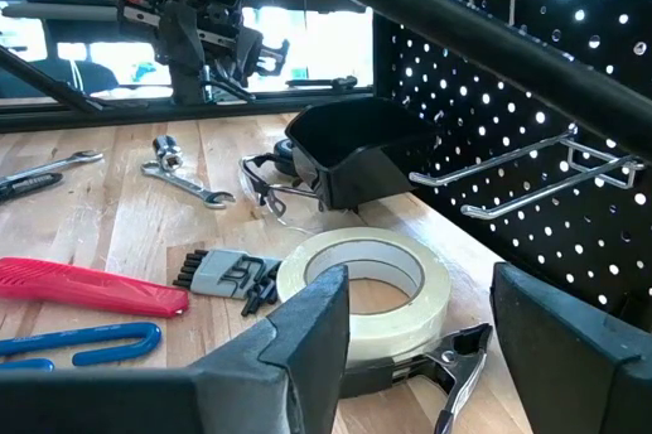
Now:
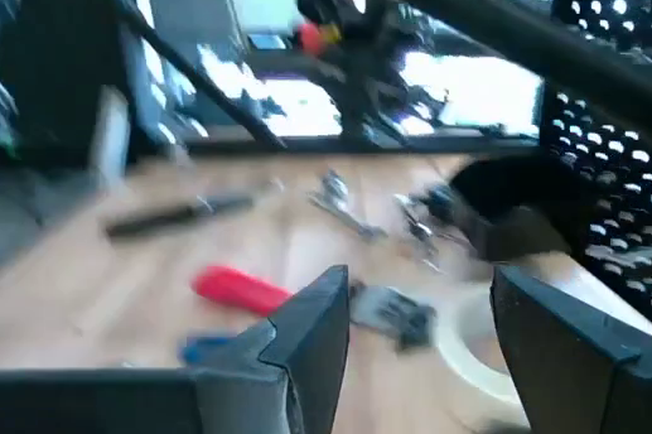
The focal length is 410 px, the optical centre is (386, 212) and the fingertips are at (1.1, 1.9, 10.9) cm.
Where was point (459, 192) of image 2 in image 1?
[296, 140]
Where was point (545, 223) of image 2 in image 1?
[385, 164]
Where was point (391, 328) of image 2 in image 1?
[236, 291]
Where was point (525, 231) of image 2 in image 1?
[369, 175]
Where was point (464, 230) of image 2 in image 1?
[307, 180]
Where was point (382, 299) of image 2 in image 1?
[226, 263]
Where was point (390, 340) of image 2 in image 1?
[235, 303]
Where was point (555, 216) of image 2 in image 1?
[395, 156]
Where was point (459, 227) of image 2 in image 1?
[303, 179]
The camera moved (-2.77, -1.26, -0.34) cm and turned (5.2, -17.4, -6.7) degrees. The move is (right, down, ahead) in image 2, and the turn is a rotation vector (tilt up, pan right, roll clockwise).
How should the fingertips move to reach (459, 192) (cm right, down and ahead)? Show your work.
Match in image 1: (296, 140)
Lens distortion: small
With the camera's turn undone = (296, 140) rotated by (-5.2, 17.4, 6.7) degrees = (429, 176)
Shift in x = 429 - 459 = -30 px
Pixels from centre = 429 - 386 = 43 px
Depth = (focal length × move right - pixels from centre × move ahead) / shift = (410 × (-2.77) - 43 × (-0.34)) / (-30) = (-1135.7 - (-14.62)) / (-30) = -1121.08 / (-30) = 37.4 cm
Right of the camera = (x - centre x) × depth / focal length = (459 - 386) × 37.4 / 410 = 6.7 cm
Down from the camera = (y - centre y) × depth / focal length = (192 - 212) × 37.4 / 410 = -1.8 cm
From the fingertips = (right, down, depth) - fingertips = (6.7, -1.8, 37.4) - (1.1, 1.9, 10.9) = (5.6, -3.7, 26.5) cm
Would closing now pinch that exact spot? no
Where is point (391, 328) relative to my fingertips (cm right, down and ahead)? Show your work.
Match in image 1: (236, 291)
Lens distortion: small
With the camera's turn undone = (236, 291) rotated by (-5.2, 17.4, 6.7) degrees = (355, 314)
Shift in x = 355 - 391 = -36 px
Pixels from centre = 355 - 386 = -31 px
Depth = (focal length × move right - pixels from centre × move ahead) / shift = (410 × (-2.77) - (-31) × (-0.34)) / (-36) = (-1135.7 - 10.54) / (-36) = -1146.24 / (-36) = 31.8 cm
Right of the camera = (x - centre x) × depth / focal length = (391 - 386) × 31.8 / 410 = 0.4 cm
Down from the camera = (y - centre y) × depth / focal length = (328 - 212) × 31.8 / 410 = 9.0 cm
From the fingertips = (right, down, depth) - fingertips = (0.4, 9.0, 31.8) - (1.1, 1.9, 10.9) = (-0.7, 7.1, 20.9) cm
Would closing now pinch that exact spot? no
